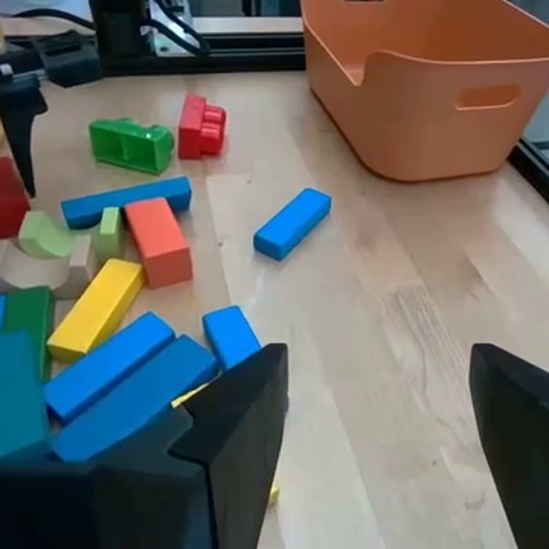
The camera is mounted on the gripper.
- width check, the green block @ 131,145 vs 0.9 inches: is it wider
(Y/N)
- Y
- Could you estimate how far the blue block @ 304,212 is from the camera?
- 15.3 inches
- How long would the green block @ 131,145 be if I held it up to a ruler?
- 2.7 inches
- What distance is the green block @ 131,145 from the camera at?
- 16.4 inches
